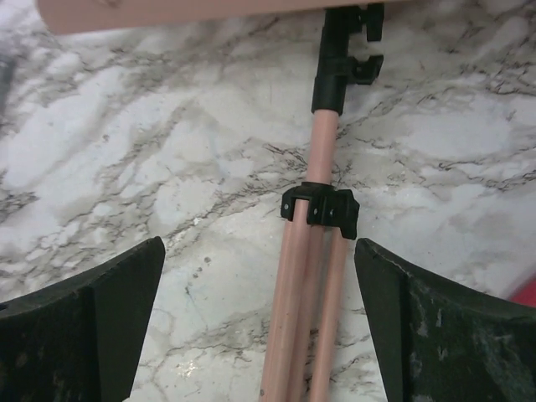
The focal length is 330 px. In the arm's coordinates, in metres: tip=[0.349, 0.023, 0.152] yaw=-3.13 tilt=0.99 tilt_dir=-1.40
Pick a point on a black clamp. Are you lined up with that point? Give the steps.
Black clamp: pixel (333, 208)
Spot straight below the gripper: (291, 243)
Offset right in the picture ≈ 0.029 m
Offset up in the picture ≈ 0.024 m
Picture right, in the arm's axes = (cos(yaw), sin(yaw)) = (cos(-3.13), sin(-3.13)) = (-1.000, -0.012)
Picture up, in the arm's axes = (-sin(yaw), cos(yaw)) = (0.012, -1.000)
Move = offset right × picture right + offset up × picture up = 0.029 × (-1.000, -0.012) + 0.024 × (0.012, -1.000) = (-0.029, -0.024) m
Goal = tip + move = (0.349, 0.023) + (-0.029, -0.024) = (0.320, -0.001) m
Distance to move = √((-0.029)² + (-0.024)²) = 0.038 m
Lined up (within 0.02 m)? 0.038 ≥ 0.02, so no
